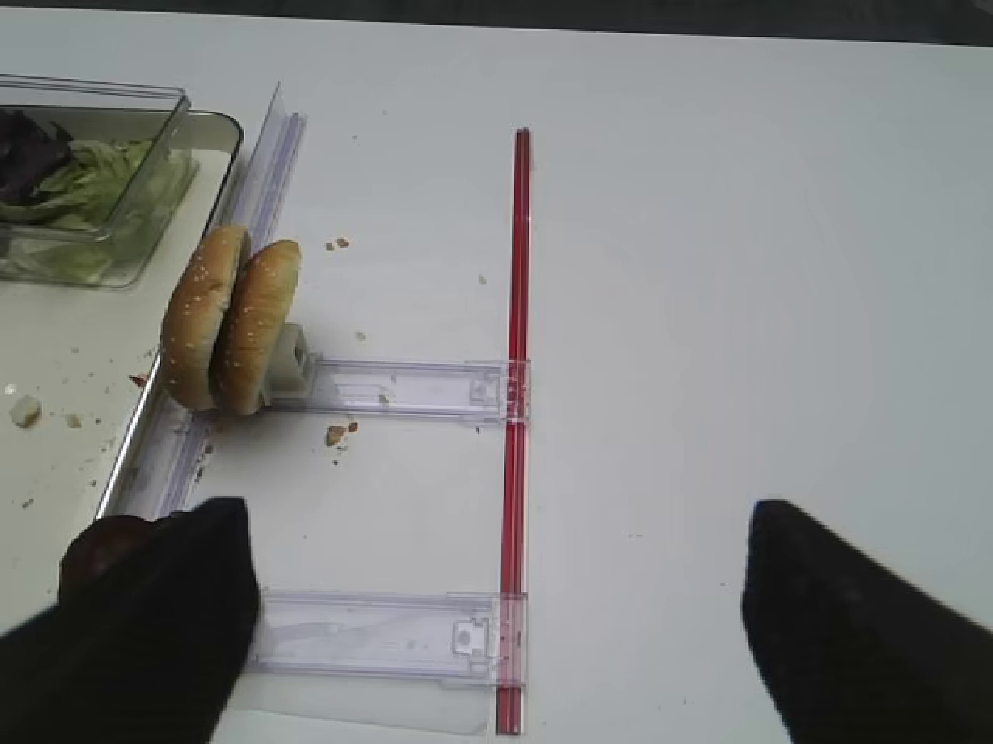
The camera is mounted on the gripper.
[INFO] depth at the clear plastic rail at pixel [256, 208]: 497 mm
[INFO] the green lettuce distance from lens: 465 mm
